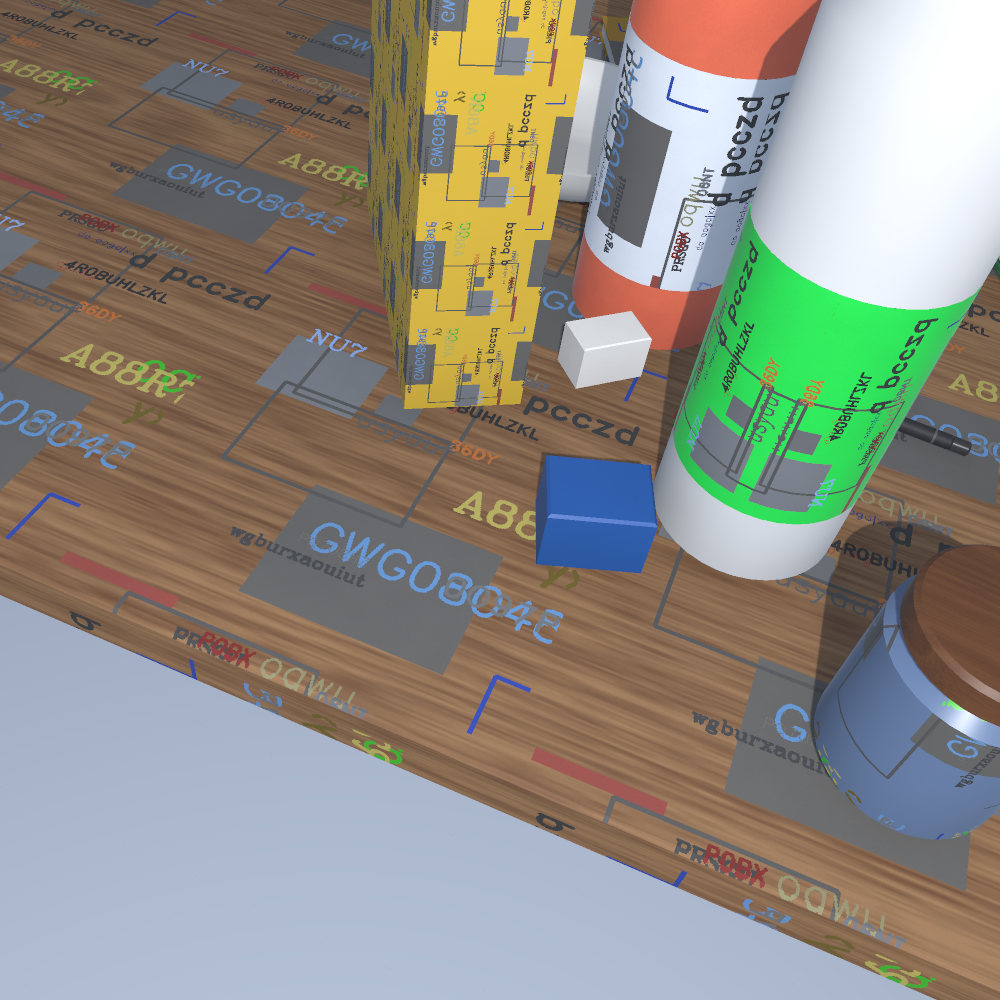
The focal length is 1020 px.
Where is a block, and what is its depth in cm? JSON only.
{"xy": [603, 349], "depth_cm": 51.7}
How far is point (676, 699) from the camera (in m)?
0.416
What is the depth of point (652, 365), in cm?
55.3
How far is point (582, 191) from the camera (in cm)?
60.7
